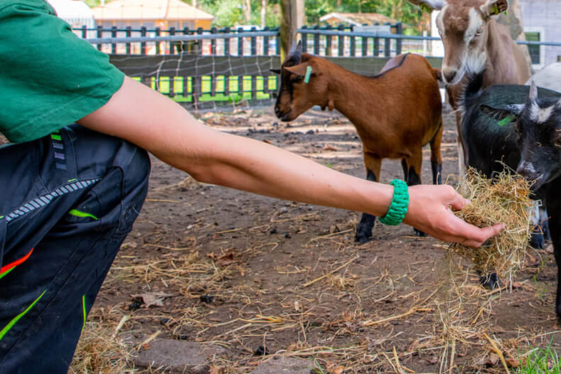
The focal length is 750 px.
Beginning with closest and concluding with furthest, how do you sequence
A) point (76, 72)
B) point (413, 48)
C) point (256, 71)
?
point (76, 72) → point (256, 71) → point (413, 48)

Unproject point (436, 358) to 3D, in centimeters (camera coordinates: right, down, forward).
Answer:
(57, 62, 273)

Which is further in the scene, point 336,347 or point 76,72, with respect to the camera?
point 336,347

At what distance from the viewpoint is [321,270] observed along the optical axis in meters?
3.84

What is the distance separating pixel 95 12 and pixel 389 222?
1628 inches

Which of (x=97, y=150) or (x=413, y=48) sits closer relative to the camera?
(x=97, y=150)

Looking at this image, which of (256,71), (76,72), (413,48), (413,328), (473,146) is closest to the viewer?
(76,72)

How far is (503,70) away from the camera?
16.4 feet

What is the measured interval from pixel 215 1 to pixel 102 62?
51.3 m

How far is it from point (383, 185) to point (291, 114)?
285 centimetres

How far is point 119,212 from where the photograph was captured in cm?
190

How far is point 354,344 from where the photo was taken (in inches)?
113

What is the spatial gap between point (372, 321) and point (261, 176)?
1.41 metres

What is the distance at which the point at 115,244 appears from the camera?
1977mm

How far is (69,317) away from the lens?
1.98m

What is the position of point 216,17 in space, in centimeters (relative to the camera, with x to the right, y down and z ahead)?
(-412, -1100, 4859)

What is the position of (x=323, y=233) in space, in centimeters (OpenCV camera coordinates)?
(26, 28, 452)

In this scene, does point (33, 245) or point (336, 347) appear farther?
point (336, 347)

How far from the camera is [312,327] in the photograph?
10.1 ft

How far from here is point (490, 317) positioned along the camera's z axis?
3095mm

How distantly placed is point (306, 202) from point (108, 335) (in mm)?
1417

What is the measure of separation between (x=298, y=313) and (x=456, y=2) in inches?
107

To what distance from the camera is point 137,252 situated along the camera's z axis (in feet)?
13.9
